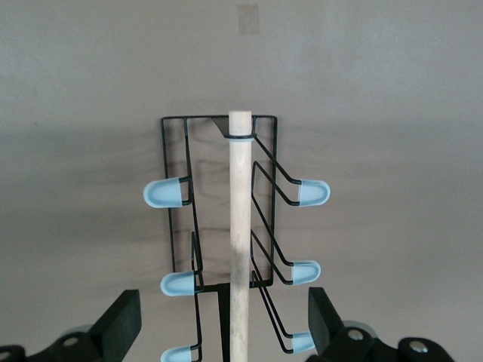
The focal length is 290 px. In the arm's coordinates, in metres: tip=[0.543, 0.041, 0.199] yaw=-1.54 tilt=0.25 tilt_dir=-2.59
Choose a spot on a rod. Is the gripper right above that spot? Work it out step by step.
Rod: at (239, 227)
Spot straight below the gripper: (214, 186)
Gap right in the image ≈ 0.013 m
Gap up in the image ≈ 0.026 m, after correcting for the viewing angle (in raw pixels, the point is below the landing spot)
Image right, in the arm's axes = (cos(yaw), sin(yaw)) = (cos(-1.54), sin(-1.54)) = (0.031, -1.000)
Image up, in the arm's axes = (-sin(yaw), cos(yaw)) = (1.000, 0.031)
Move = gap right * image right + gap up * image up = 0.013 * (0.031, -1.000) + 0.026 * (1.000, 0.031) = (0.026, -0.012) m
Goal = tip + move = (0.543, 0.041) + (0.026, -0.012) = (0.569, 0.029) m
Distance to move = sqrt(0.026^2 + (-0.012)^2) = 0.029 m
Lined up (within 0.02 m)? 0.029 >= 0.02, so no
